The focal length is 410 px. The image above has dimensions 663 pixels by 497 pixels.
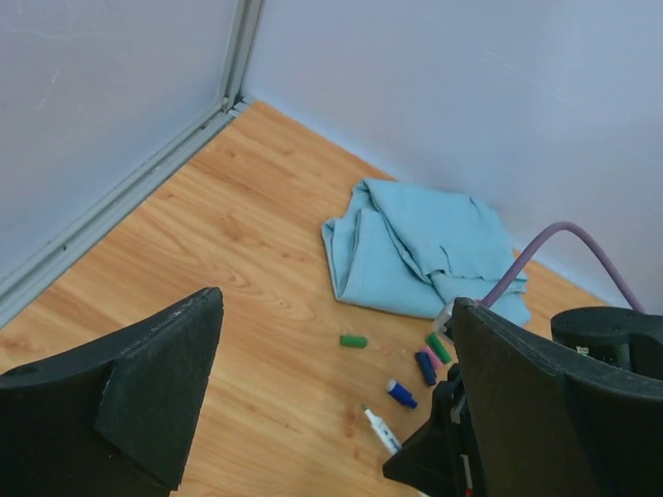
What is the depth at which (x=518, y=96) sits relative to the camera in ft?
1.888

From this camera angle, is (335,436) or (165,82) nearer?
(335,436)

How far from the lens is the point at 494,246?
24.67 inches

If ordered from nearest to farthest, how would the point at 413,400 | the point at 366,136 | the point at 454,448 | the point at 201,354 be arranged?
the point at 201,354
the point at 454,448
the point at 413,400
the point at 366,136

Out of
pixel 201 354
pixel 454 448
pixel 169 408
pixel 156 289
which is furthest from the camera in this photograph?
pixel 156 289

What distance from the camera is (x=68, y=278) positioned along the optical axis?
39.3cm

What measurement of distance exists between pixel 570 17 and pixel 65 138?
59.5 cm

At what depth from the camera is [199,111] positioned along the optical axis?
25.04 inches

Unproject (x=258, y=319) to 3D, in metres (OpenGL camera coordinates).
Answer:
(-0.088, -0.074, -0.447)

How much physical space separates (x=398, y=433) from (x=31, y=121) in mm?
457

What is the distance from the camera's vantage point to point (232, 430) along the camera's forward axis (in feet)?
1.218

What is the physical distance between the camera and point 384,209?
587 millimetres

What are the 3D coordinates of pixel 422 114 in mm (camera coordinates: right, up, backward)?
(132, 217, -634)

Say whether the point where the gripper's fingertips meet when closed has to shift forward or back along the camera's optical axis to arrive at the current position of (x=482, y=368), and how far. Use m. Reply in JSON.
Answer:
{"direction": "back", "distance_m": 0.033}

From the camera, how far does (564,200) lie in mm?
656

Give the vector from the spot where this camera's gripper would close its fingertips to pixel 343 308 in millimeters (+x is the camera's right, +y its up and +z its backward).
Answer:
(8, -50, -350)

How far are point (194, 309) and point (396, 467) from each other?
0.313 metres

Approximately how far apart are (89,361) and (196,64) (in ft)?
1.890

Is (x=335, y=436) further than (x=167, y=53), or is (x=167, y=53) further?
(x=167, y=53)

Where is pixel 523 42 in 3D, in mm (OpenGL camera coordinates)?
(247, 278, -531)

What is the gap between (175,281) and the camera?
0.435 meters

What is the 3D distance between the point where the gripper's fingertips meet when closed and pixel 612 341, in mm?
193

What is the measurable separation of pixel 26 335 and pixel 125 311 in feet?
0.264

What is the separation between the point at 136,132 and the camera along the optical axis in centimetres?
50.1

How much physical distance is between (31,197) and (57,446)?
0.416 meters

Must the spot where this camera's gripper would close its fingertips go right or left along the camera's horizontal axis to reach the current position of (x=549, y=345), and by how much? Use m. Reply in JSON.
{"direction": "right", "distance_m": 0.052}

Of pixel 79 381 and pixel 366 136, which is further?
pixel 366 136
